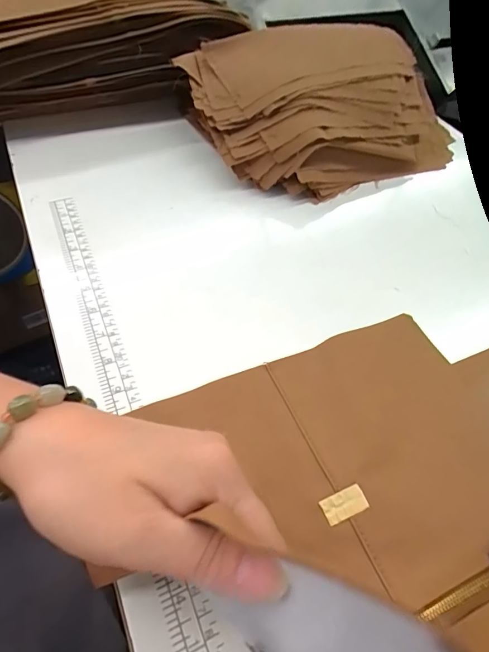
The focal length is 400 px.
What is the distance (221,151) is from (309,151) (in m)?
0.09

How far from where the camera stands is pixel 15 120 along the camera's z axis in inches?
18.12

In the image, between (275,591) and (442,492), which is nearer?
(275,591)

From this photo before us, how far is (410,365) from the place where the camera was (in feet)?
0.99

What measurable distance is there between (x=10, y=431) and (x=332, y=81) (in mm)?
420

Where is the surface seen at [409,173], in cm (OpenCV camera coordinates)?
(18.8, -17.4, 45.6)

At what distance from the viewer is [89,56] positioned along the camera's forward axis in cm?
43.0

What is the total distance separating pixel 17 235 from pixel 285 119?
560 millimetres

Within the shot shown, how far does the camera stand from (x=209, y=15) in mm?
467

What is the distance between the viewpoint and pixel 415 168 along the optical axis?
0.46 meters

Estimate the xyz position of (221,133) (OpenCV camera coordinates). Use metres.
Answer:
(-0.024, -0.196, 0.408)

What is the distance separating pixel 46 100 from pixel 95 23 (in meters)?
0.10

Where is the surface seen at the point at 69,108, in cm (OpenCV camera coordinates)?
(-20.7, -25.8, 47.2)

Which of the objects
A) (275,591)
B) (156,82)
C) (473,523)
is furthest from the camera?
(156,82)

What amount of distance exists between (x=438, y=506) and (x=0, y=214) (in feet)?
2.49

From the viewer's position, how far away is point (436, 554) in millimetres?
226

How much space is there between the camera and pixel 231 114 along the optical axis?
401 mm

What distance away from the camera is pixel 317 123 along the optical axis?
39.5 cm

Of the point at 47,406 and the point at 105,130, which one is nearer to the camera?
the point at 47,406

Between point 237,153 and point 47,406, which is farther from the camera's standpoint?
point 237,153

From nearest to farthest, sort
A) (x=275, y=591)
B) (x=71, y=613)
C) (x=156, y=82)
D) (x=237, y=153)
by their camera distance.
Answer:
(x=275, y=591) → (x=71, y=613) → (x=237, y=153) → (x=156, y=82)

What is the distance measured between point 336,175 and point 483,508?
0.33 m

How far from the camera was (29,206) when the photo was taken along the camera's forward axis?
0.39 meters
